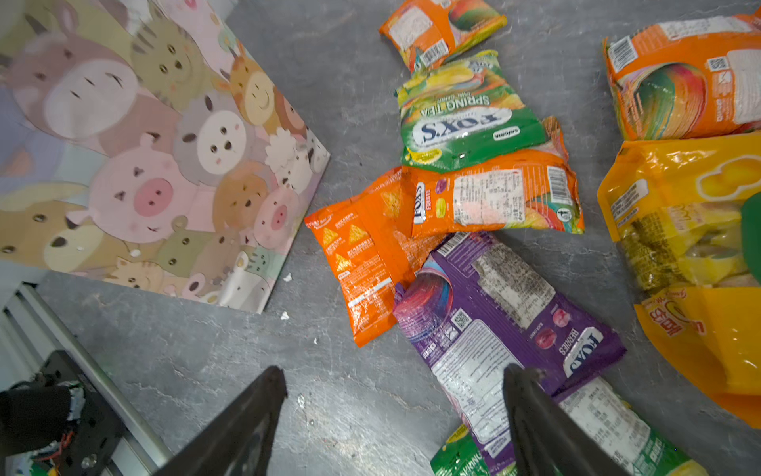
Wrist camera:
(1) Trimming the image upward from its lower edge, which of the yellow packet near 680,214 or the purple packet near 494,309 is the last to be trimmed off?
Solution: the yellow packet
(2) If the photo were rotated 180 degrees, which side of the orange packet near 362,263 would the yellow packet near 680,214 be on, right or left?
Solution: left
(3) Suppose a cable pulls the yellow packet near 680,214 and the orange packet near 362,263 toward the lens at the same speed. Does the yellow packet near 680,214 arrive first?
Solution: yes
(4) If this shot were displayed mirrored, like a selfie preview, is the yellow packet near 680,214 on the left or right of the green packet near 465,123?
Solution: left
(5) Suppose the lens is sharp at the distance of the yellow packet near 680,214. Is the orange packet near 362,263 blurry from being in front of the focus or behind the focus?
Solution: behind the focus
